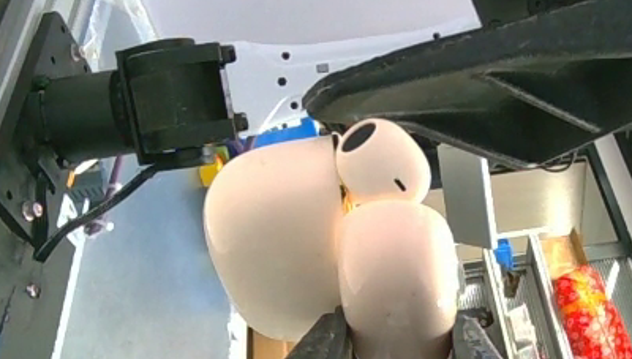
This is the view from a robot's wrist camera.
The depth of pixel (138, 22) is 31.7 in.
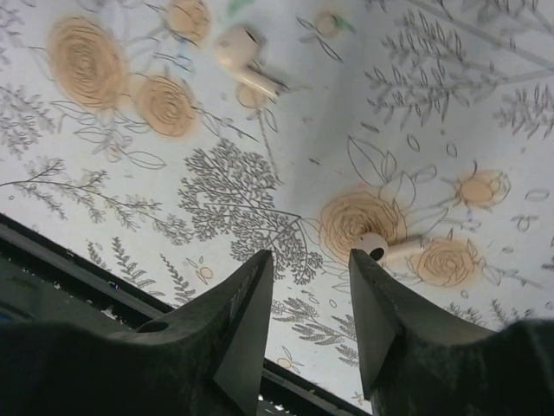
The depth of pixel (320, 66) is 5.8 in.
